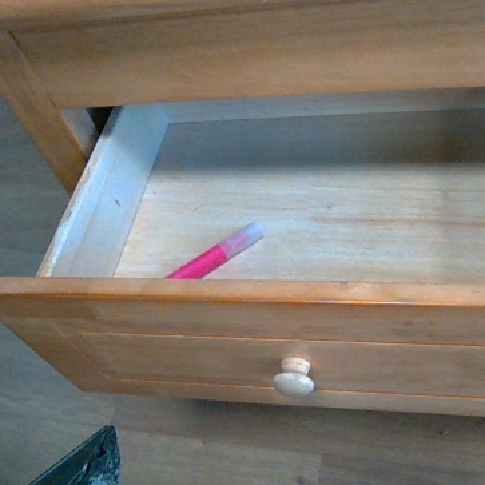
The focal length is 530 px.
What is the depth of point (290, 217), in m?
0.440
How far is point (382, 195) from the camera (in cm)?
43.5
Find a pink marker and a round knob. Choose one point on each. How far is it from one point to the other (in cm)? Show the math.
Pink marker: pixel (250, 234), depth ~ 42.2 cm
Round knob: pixel (291, 384), depth ~ 31.5 cm
Difference in the image plane ~ 11.0 cm
Depth difference = 42.2 - 31.5 = 10.7 cm
Distance = sqrt(difference in the image plane**2 + depth difference**2) = sqrt(11.0**2 + 10.7**2) = 15.3 cm
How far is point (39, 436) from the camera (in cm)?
71.1
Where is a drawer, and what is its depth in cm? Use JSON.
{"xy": [425, 267], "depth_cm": 39.4}
